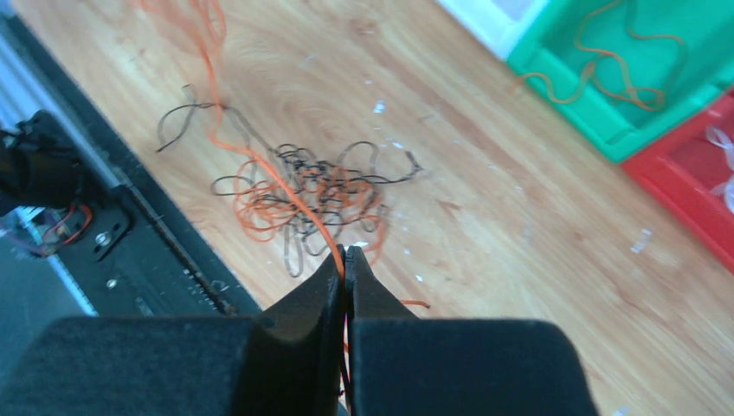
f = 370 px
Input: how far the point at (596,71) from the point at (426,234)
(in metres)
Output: around 0.202 metres
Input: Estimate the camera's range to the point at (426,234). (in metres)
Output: around 0.344 metres
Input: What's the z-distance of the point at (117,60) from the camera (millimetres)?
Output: around 440 millimetres
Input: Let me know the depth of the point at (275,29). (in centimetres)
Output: around 39.3 centimetres
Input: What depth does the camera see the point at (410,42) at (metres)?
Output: around 0.359 metres
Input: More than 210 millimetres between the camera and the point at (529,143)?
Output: yes
